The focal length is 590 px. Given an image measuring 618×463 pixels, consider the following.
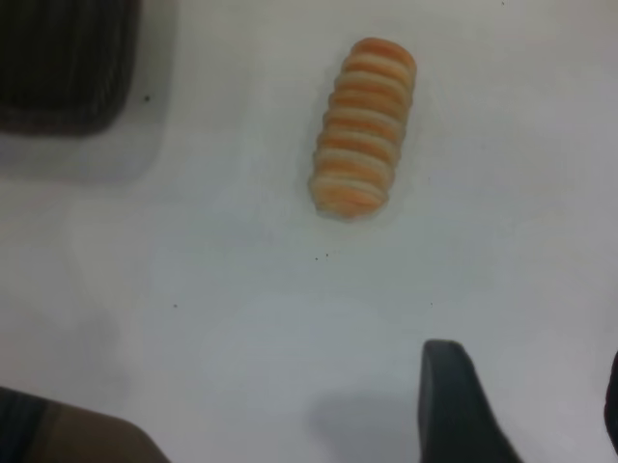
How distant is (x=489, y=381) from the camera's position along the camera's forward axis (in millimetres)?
429

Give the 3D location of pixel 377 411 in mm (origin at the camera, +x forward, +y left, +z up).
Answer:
(421, -52, -125)

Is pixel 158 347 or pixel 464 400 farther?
pixel 158 347

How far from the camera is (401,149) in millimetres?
456

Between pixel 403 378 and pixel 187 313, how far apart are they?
16.4 centimetres

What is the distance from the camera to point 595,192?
18.47 inches

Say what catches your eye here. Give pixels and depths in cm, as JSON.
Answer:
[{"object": "bread", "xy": [362, 141], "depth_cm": 42.9}]

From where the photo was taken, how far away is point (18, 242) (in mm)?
445

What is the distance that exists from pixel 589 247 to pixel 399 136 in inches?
6.74

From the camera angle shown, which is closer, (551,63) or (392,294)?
(392,294)

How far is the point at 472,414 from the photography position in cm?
9.5

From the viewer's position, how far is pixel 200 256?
0.45m

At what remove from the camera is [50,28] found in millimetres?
485

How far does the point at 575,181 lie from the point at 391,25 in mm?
199

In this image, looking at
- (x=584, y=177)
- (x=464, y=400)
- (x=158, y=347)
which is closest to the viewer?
(x=464, y=400)

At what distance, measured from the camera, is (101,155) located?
0.46 metres

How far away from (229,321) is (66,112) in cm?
21.2

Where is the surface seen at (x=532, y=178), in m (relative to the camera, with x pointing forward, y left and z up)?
(0.471, -0.182, 0.046)
